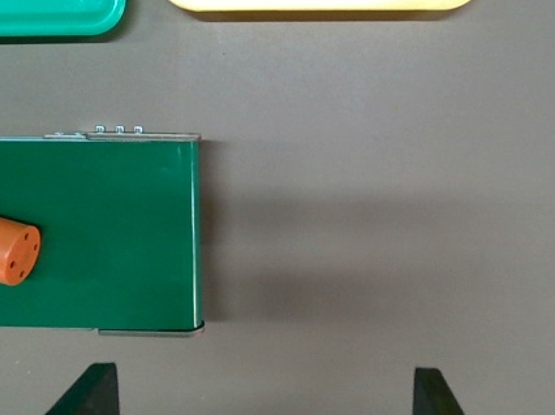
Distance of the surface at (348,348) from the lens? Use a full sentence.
The surface at (348,348) lies at roughly 47.4 centimetres from the camera.
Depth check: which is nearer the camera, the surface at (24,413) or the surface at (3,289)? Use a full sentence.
Of the two, the surface at (24,413) and the surface at (3,289), the one nearest the camera is the surface at (3,289).
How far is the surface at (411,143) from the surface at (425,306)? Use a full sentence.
From the surface at (411,143) to the surface at (425,306) it is 15.2 centimetres.
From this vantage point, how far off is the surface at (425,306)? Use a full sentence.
From where the picture was taken, the surface at (425,306) is about 46.2 centimetres away.
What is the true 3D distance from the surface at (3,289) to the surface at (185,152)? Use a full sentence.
The surface at (3,289) and the surface at (185,152) are 18.3 centimetres apart.
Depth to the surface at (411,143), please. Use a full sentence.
The surface at (411,143) lies at roughly 43.1 centimetres from the camera.
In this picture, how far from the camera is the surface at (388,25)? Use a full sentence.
The camera sees the surface at (388,25) at a depth of 41.2 centimetres.
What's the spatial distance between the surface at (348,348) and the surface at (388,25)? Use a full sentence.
Measured in 3D, the distance from the surface at (348,348) to the surface at (388,25) is 29.2 centimetres.
